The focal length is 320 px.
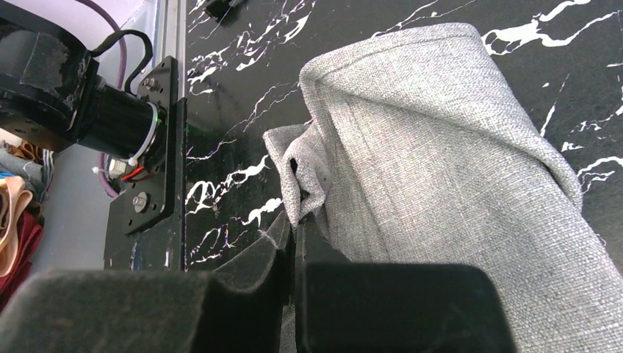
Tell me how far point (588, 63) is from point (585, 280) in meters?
0.09

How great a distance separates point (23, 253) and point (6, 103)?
12.86 inches

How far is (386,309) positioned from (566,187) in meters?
0.12

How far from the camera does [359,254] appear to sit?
0.484 feet

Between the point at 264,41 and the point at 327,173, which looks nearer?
the point at 327,173

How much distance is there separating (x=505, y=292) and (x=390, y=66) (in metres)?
0.10

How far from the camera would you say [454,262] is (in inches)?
4.87

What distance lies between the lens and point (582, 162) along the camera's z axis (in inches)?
4.69

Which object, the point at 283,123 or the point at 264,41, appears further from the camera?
the point at 264,41

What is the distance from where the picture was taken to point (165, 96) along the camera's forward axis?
13.14 inches

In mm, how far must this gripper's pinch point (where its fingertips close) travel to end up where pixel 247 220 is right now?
75

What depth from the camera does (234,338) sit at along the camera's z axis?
45 millimetres

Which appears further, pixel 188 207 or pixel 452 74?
pixel 188 207

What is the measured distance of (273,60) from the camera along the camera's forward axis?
0.825 ft

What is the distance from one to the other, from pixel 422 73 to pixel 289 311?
112 millimetres

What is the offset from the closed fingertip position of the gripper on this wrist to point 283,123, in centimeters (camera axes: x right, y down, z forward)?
(-1.2, -5.7, 7.3)

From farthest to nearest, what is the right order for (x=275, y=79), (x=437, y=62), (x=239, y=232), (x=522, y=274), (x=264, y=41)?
1. (x=264, y=41)
2. (x=275, y=79)
3. (x=239, y=232)
4. (x=437, y=62)
5. (x=522, y=274)

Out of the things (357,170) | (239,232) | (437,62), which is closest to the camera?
(437,62)

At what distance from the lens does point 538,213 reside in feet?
0.35

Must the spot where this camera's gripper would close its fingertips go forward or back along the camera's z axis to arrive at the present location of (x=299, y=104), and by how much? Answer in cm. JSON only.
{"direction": "forward", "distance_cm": 7.0}

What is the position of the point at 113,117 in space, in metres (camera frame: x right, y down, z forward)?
(-0.174, -0.055, 0.276)

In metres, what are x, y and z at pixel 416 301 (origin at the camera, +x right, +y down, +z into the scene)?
(0.010, 0.012, 0.031)

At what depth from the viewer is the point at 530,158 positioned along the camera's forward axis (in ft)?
0.37

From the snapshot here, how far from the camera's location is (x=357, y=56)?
0.14 m

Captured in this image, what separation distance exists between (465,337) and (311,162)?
0.377 feet

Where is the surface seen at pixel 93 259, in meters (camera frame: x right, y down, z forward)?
(-0.231, 0.085, 0.334)

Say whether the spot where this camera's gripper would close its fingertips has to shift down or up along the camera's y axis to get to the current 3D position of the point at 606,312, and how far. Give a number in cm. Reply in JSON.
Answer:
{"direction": "down", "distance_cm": 2.2}
